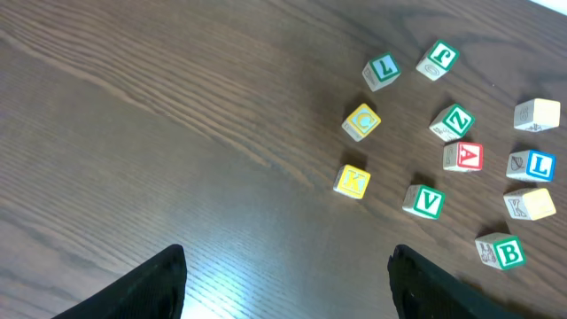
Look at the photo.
fingertip-to-yellow cube located at column 530, row 206 distance (centimeters):
35.4
the yellow-faced cube located at column 363, row 120 lateral offset from the fingertips (centimeters):
right 8.9
depth reading for the yellow-faced cube located at column 363, row 120 (centimeters):
32.9
